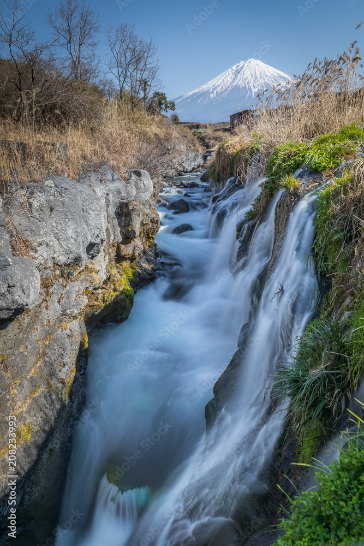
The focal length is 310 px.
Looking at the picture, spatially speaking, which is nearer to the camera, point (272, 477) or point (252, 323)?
point (272, 477)

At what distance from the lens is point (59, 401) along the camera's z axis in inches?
163

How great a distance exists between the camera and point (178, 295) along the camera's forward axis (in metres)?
7.38

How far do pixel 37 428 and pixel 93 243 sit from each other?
2750mm

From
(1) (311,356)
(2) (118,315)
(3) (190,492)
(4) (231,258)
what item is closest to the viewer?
(1) (311,356)

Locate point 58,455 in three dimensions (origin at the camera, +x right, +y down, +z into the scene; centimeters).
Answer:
(-157, 232, 393)

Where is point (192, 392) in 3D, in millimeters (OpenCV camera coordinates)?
(162, 1859, 4820)

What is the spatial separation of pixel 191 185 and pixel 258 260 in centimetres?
1191

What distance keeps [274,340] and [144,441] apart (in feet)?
7.50

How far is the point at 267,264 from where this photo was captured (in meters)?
5.18

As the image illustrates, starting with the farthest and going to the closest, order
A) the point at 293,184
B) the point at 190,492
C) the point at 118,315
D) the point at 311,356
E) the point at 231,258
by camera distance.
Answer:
the point at 231,258
the point at 118,315
the point at 293,184
the point at 190,492
the point at 311,356

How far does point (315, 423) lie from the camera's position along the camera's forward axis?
7.32 feet

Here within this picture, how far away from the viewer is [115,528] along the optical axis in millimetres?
3512

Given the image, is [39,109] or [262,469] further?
[39,109]

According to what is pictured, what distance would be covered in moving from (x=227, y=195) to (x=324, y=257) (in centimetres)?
719

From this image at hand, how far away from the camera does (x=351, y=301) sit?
2.60 metres

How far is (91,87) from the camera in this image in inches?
548

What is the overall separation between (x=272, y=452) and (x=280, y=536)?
1.30 meters

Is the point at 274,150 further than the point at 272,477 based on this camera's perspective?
Yes

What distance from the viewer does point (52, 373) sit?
164 inches

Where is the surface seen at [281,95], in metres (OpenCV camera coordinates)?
(2.32, -4.12, 7.18)

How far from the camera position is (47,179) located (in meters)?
4.43

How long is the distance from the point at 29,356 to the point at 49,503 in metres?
1.74
